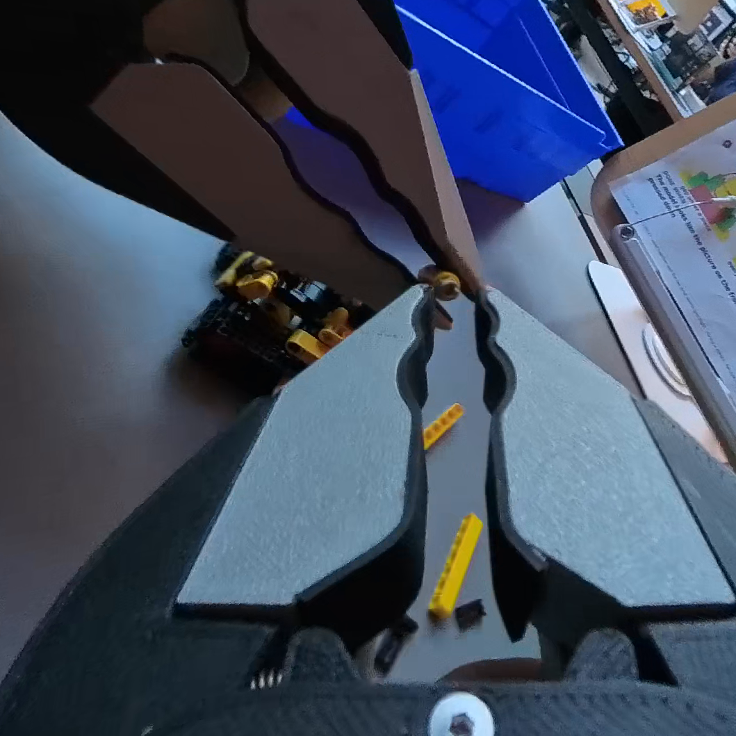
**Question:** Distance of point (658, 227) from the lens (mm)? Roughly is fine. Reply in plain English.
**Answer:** 429 millimeters.

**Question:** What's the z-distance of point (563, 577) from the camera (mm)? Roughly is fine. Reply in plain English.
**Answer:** It's roughly 65 millimeters from the lens.

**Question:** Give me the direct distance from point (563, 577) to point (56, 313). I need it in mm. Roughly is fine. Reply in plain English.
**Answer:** ~217 millimeters

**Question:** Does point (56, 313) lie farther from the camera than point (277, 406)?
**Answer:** Yep

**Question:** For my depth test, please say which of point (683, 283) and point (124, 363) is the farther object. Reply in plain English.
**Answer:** That would be point (683, 283).

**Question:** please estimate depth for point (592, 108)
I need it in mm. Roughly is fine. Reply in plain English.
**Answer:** Somewhere near 469 millimeters.

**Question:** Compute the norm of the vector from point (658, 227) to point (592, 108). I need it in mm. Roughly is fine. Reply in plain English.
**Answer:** Just about 131 millimeters.

